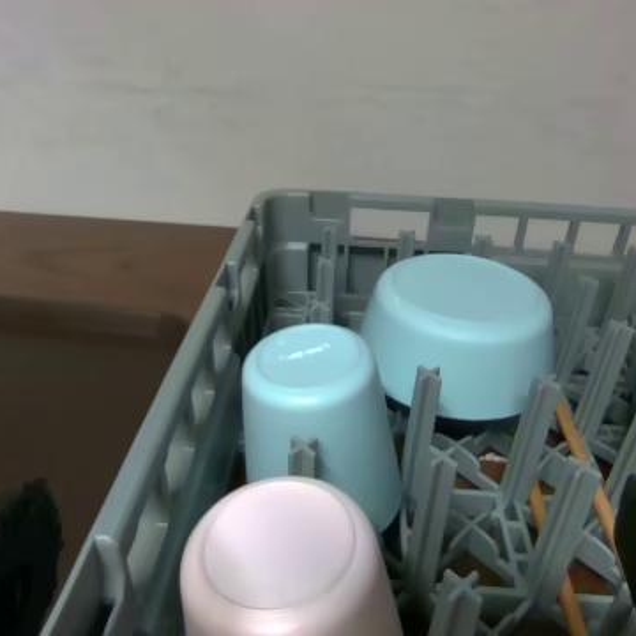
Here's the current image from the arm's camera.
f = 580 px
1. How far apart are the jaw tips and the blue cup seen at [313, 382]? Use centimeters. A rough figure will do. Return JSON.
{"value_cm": 13}
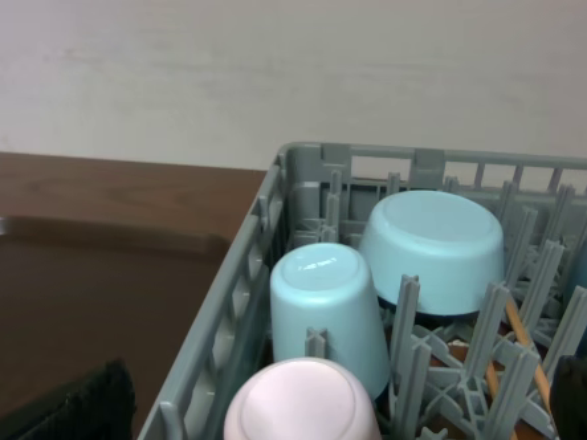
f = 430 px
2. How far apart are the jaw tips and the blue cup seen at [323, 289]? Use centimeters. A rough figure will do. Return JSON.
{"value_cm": 13}
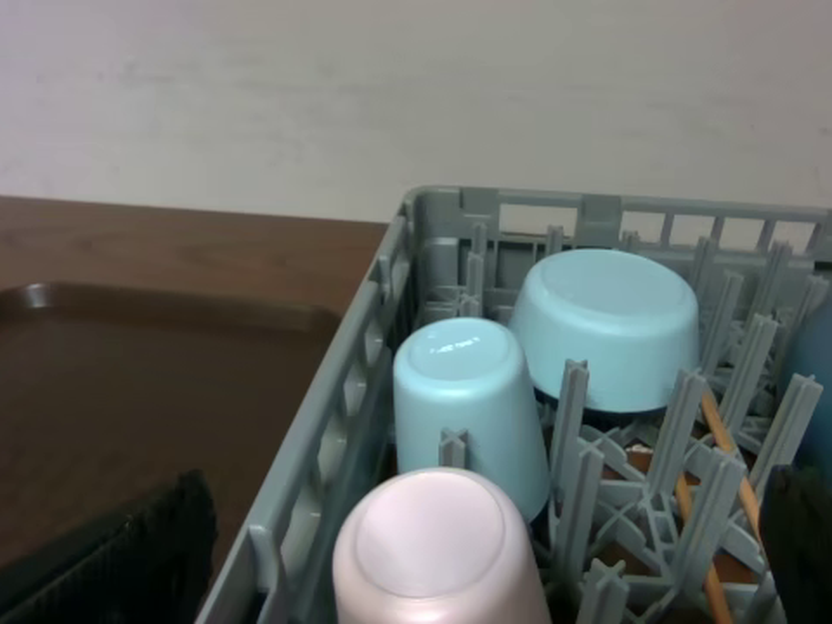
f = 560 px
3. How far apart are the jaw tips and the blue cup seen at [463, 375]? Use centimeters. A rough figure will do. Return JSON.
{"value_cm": 13}
